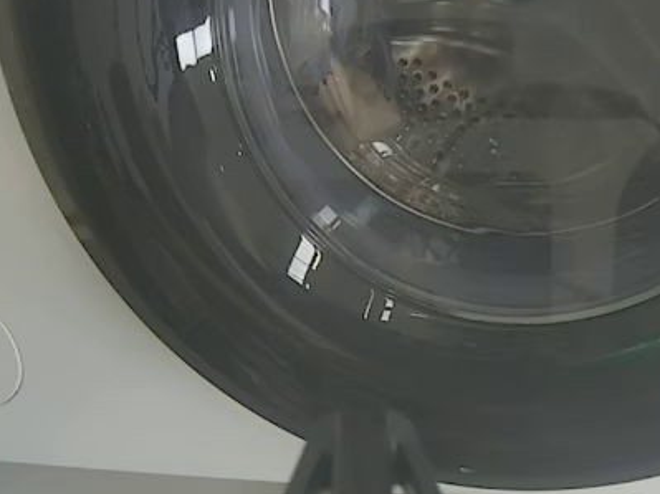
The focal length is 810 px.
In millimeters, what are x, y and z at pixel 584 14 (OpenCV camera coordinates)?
(126, -114, 396)

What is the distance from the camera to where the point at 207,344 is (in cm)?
43.5

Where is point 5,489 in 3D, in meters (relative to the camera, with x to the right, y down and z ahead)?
(-0.288, 0.219, 0.732)

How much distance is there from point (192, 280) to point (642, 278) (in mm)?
232

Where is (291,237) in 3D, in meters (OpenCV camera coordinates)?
(-0.019, -0.004, 0.432)

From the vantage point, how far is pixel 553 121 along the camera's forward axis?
0.418m

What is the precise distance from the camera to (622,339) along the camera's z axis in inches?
15.92

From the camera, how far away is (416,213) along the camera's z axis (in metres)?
0.455

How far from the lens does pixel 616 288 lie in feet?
1.359

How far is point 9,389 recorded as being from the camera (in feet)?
1.809

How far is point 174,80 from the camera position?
391mm

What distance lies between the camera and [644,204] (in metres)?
0.409

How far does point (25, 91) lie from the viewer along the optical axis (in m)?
0.396

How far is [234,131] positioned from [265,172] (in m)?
0.031

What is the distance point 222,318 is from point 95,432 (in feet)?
0.607
